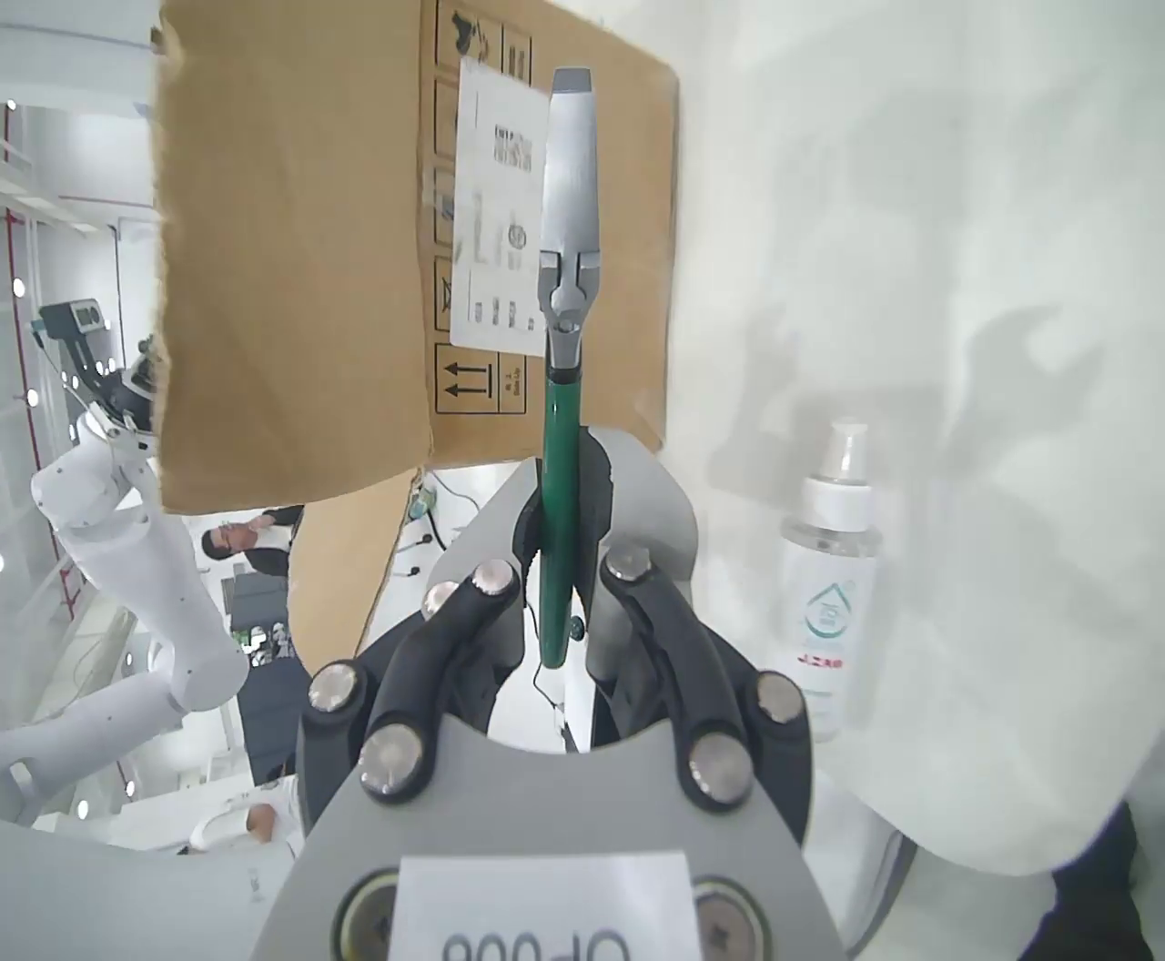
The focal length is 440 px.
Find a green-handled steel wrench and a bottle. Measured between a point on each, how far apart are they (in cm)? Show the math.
Green-handled steel wrench: pixel (568, 255), depth ~ 9.0 cm
Bottle: pixel (831, 545), depth ~ 17.3 cm
Offset across the image ~ 13.2 cm
Depth offset = 17.3 - 9.0 = 8.3 cm
Straight-line distance = sqrt(offset across the image**2 + depth offset**2) = sqrt(13.2**2 + 8.3**2) = 15.6 cm
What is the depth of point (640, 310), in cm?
25.8
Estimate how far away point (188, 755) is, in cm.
443.6
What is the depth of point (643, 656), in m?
0.076
